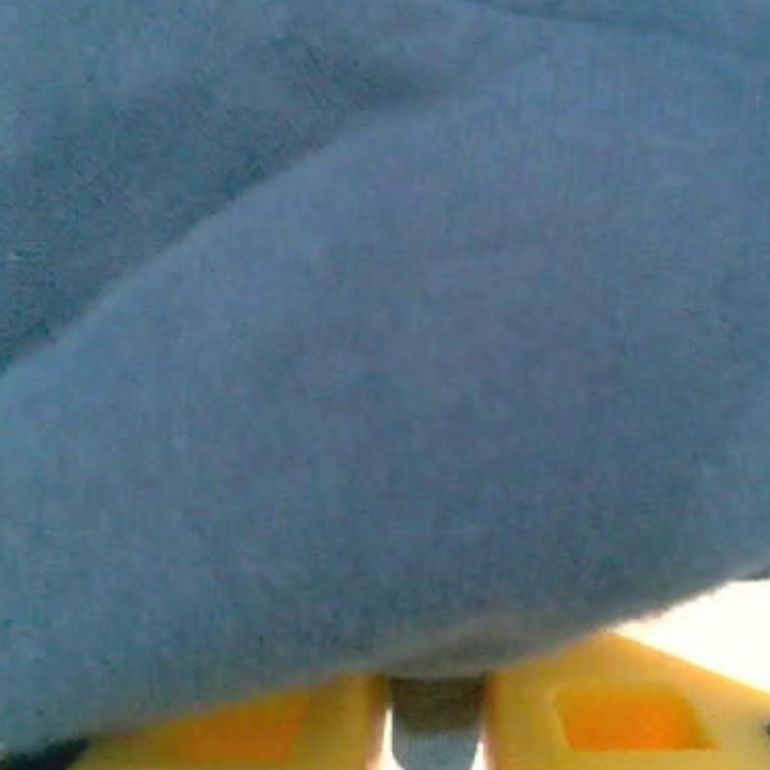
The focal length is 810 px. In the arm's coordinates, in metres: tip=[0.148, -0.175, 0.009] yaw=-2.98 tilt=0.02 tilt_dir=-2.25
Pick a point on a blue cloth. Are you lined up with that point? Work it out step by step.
Blue cloth: at (424, 261)
Going straight down, the gripper lands at: (430, 644)
Offset right in the picture ≈ -0.001 m
Offset up in the picture ≈ 0.052 m
Picture right, in the arm's axes = (cos(yaw), sin(yaw)) = (cos(-2.98), sin(-2.98)) = (-0.987, -0.161)
Picture up, in the arm's axes = (-sin(yaw), cos(yaw)) = (0.161, -0.987)
Move = offset right × picture right + offset up × picture up = -0.001 × (-0.987, -0.161) + 0.052 × (0.161, -0.987) = (0.009, -0.051) m
Goal = tip + move = (0.148, -0.175) + (0.009, -0.051) = (0.157, -0.226) m
Distance to move = √(0.009² + (-0.051)²) = 0.052 m
Lined up (within 0.02 m)? 0.052 ≥ 0.02, so no
